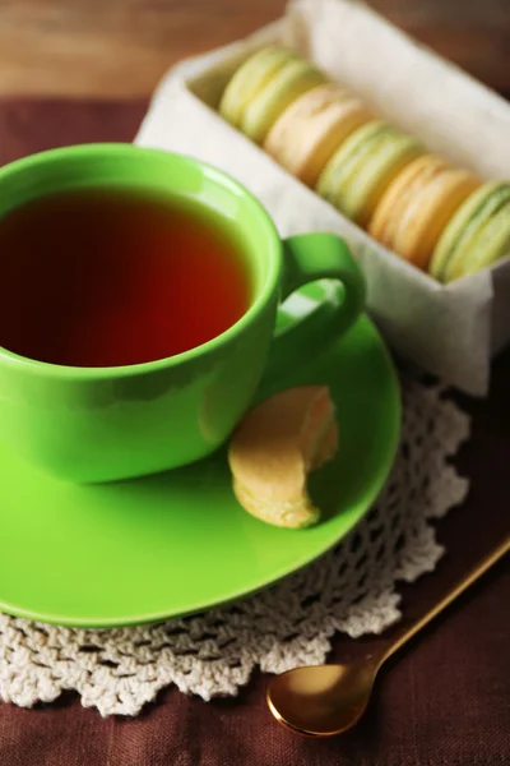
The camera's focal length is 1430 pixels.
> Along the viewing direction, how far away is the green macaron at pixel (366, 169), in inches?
18.9 in
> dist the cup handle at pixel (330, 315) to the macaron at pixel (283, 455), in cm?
5.0 cm
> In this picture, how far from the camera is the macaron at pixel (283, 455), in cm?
40.1 cm
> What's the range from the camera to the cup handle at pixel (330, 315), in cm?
42.7 cm
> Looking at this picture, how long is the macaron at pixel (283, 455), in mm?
40 mm
